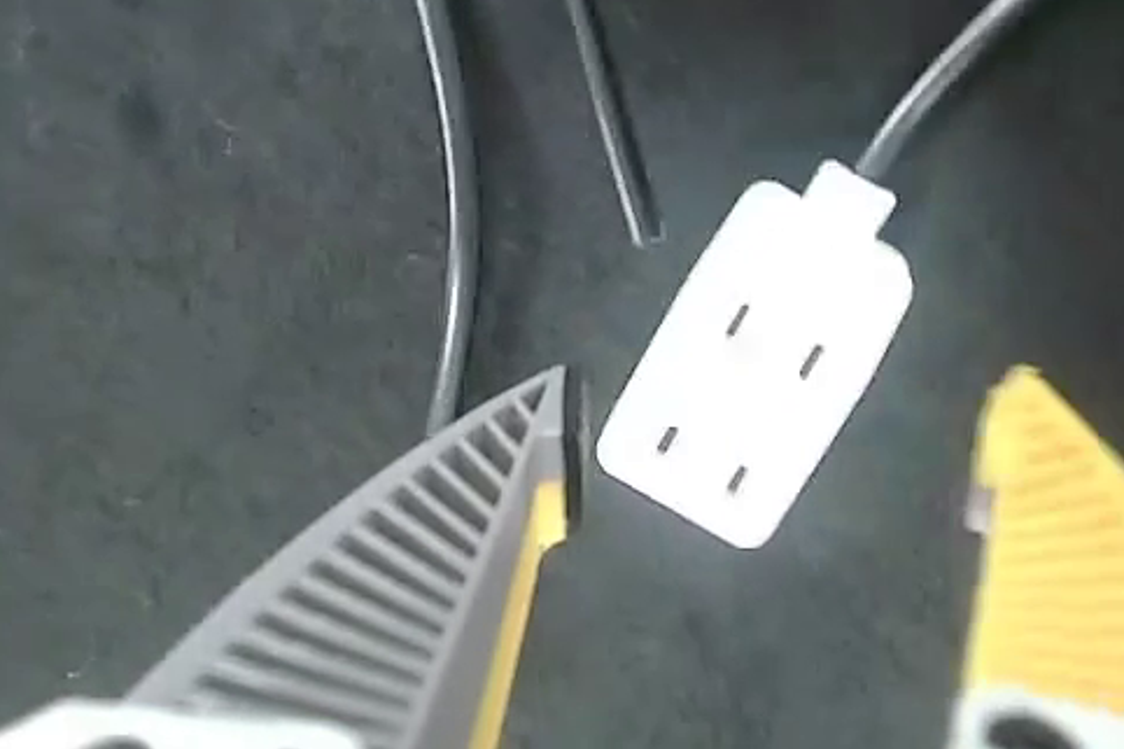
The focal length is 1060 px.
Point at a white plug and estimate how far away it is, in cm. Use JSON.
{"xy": [684, 446], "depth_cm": 15.1}
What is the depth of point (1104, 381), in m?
0.164
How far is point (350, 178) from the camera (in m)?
0.174
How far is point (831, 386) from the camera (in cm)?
14.8
